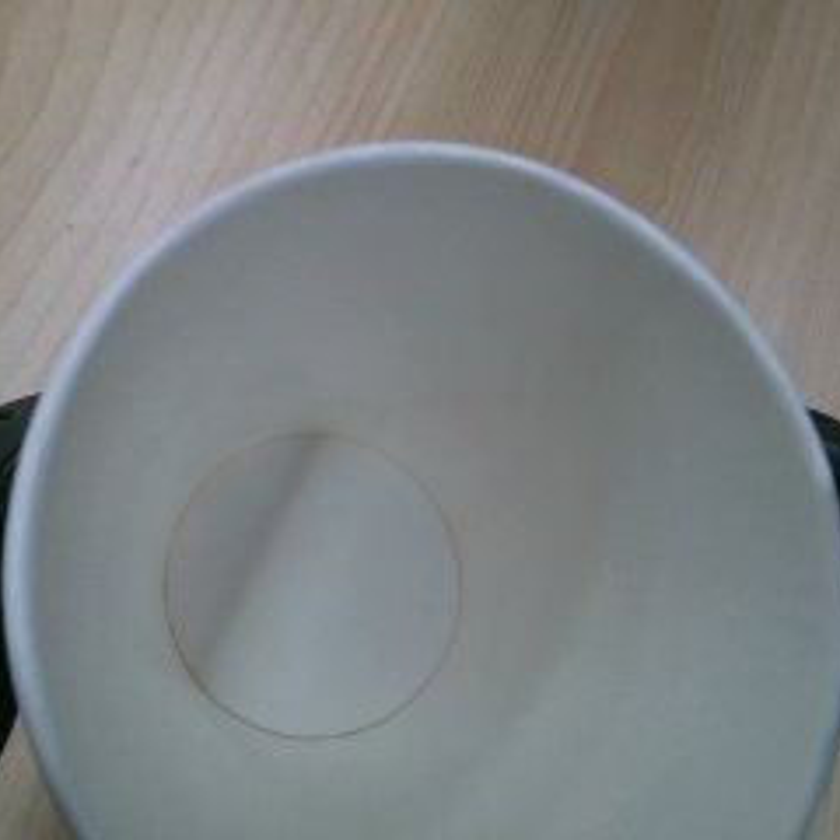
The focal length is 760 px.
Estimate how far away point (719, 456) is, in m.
0.077
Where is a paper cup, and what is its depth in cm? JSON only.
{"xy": [428, 526], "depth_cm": 12.9}
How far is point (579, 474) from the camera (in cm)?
9.2
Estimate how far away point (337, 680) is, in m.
0.120
